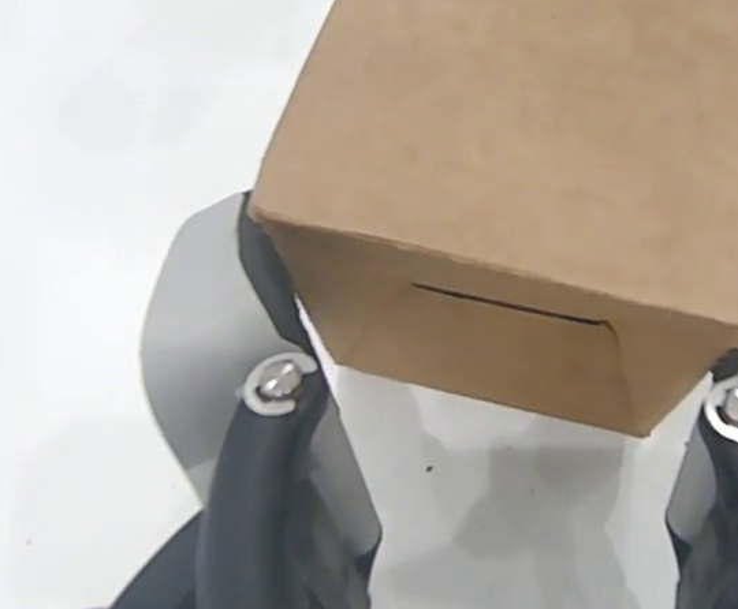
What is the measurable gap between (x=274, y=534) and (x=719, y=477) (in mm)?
55

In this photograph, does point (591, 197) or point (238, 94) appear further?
point (238, 94)

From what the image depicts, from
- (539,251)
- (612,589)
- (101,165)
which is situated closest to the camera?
(539,251)

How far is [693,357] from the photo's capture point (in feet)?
0.302

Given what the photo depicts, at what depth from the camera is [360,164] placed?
0.095m

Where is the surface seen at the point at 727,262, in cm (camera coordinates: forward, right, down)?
(8.1, 4.8, -0.5)

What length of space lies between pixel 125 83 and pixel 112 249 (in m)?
0.062

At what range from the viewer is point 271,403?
91 mm

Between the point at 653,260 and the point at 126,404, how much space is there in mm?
145

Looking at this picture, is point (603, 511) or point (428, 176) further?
point (603, 511)

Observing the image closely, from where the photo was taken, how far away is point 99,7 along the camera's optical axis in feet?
0.810

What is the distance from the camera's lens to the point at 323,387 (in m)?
0.093

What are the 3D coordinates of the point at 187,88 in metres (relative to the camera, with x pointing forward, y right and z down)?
(0.224, -0.058, -0.071)

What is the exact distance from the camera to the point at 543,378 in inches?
5.01

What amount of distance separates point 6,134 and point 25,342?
75 mm

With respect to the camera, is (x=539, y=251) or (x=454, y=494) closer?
(x=539, y=251)

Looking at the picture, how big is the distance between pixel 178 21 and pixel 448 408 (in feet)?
0.548

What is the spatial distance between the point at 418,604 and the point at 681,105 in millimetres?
120

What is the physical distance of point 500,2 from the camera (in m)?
0.105

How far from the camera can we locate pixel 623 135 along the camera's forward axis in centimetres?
9.0

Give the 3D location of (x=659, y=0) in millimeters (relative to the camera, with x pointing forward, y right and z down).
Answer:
(101, 49, -52)

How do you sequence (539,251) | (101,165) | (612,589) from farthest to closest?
(101,165)
(612,589)
(539,251)

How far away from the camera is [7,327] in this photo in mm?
200
